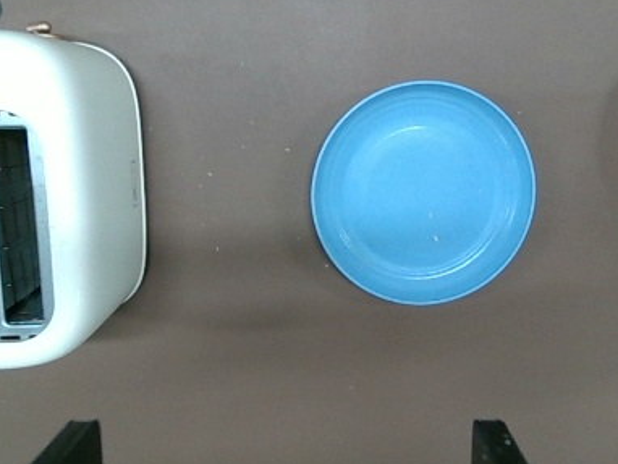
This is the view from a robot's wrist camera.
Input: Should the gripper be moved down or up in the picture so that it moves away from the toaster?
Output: down
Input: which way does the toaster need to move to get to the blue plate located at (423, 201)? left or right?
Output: right
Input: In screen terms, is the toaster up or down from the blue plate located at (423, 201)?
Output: up
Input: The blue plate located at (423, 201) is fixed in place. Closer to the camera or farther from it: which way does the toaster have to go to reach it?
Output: farther
